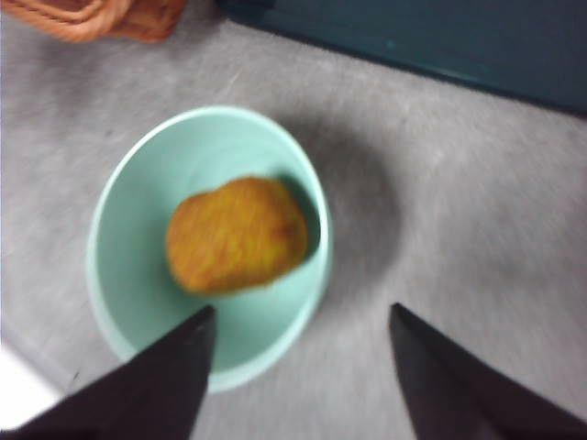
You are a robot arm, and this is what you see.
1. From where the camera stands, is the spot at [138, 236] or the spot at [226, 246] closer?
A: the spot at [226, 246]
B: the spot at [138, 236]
A
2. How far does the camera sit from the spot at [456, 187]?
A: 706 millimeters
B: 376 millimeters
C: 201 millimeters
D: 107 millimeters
C
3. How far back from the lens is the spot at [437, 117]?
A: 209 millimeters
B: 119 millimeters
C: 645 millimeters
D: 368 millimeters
A
